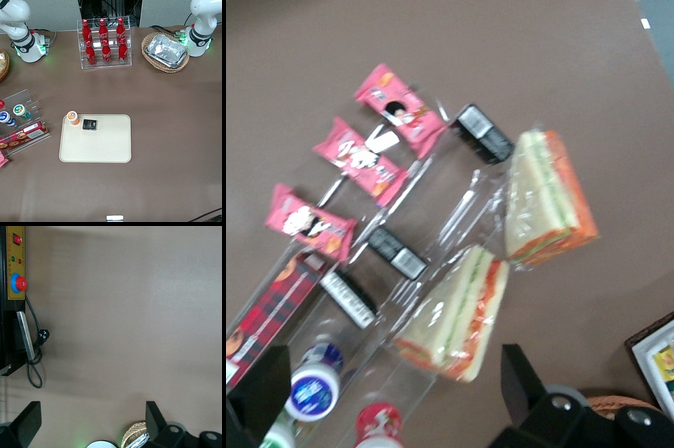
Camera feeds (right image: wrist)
Compared with the fingertips, the sandwich at pixel (454, 311) sits off to the side by four centimetres to the right.
The distance from the camera to the sandwich at pixel (454, 311) is thirty-three centimetres.
